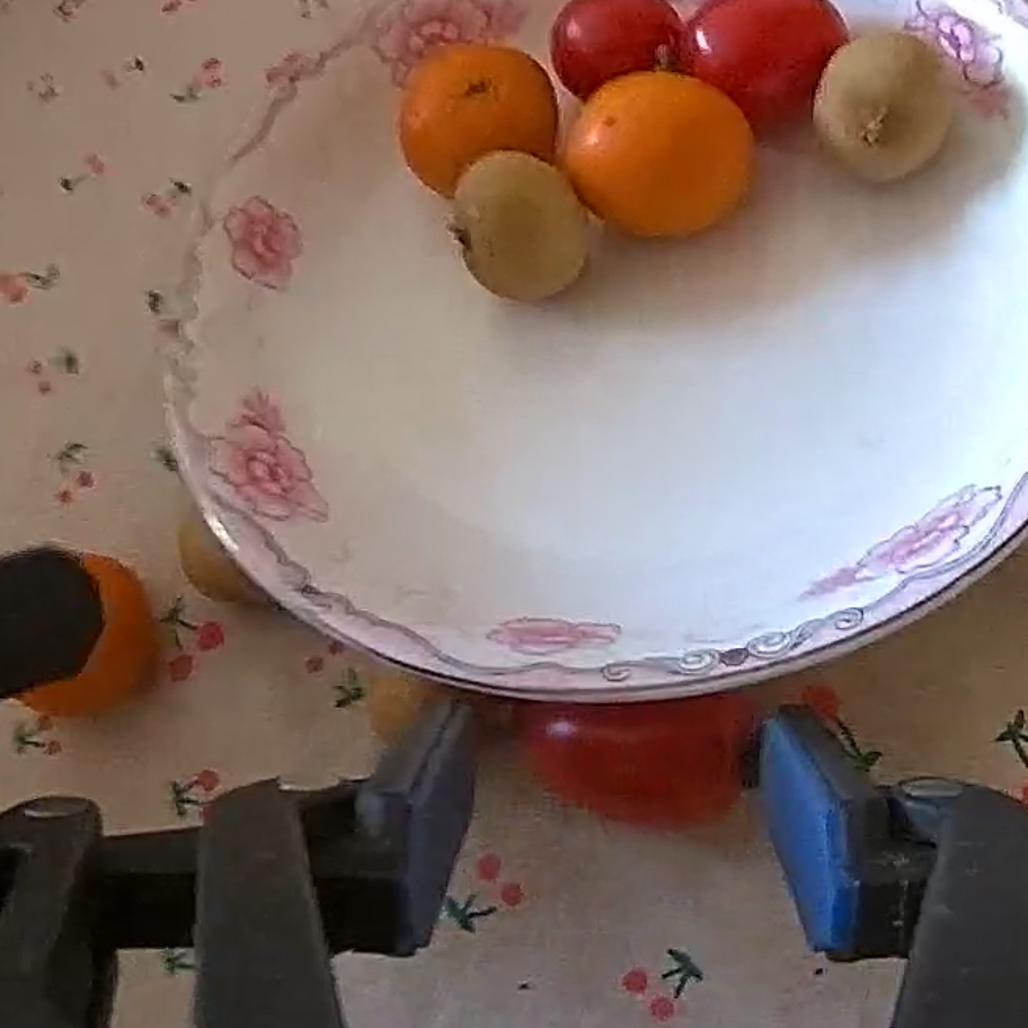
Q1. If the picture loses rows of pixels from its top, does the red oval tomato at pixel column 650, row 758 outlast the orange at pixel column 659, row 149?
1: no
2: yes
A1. 2

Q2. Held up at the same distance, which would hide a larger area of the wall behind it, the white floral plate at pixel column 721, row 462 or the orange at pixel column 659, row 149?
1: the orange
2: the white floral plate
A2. 2

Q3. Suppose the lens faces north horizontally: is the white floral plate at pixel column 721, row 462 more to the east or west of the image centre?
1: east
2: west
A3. 1

